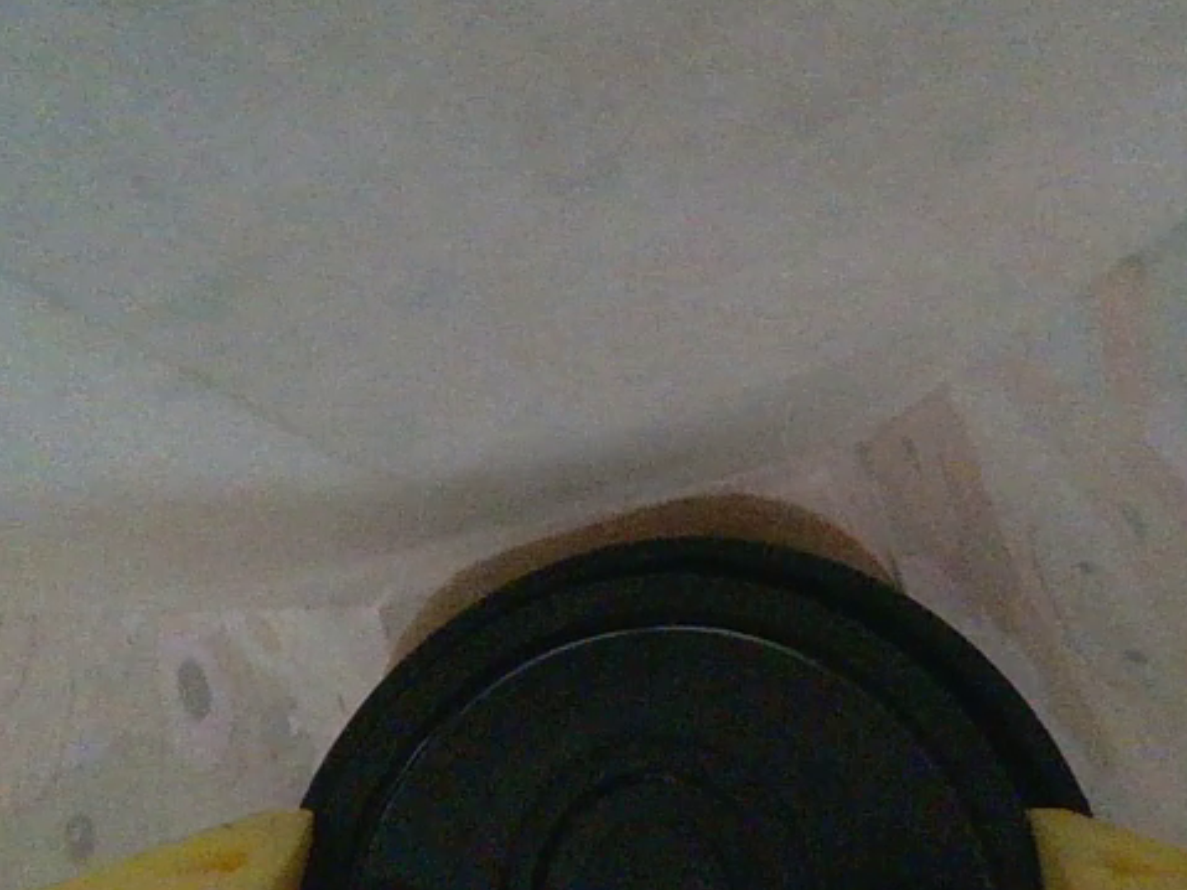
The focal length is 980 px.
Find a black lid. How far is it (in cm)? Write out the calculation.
Position in the image: (672, 841)
Endpoints: (315, 826), (1027, 826)
Size in the image = 1027 − 315 = 712 px
Actual size ≈ 6.2 cm
Depth = focal length × actual size / size in the image = 980 × 6.2 / 712 = 8.5 cm
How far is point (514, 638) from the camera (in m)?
0.089
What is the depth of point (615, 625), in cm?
9.0
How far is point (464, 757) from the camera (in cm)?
8.7
